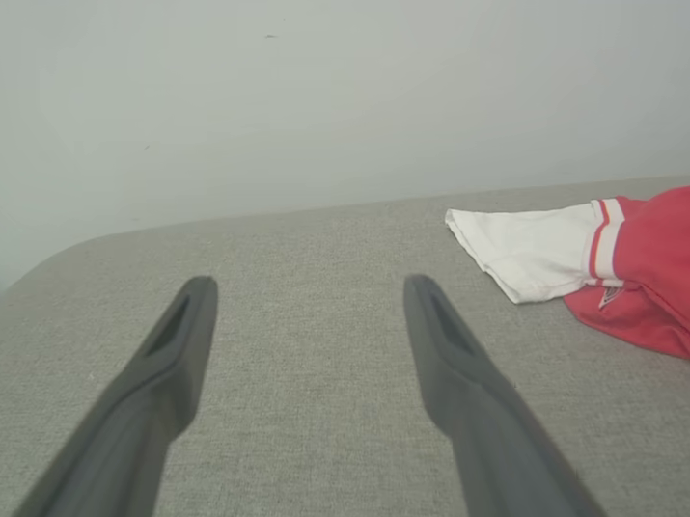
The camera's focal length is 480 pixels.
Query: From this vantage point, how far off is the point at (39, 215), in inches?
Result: 29.2
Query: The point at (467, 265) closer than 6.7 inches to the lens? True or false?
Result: False.
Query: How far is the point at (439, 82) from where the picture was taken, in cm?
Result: 60.9
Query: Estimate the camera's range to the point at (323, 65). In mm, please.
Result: 604
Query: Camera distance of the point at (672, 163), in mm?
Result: 647
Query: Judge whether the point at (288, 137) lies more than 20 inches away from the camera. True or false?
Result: True.
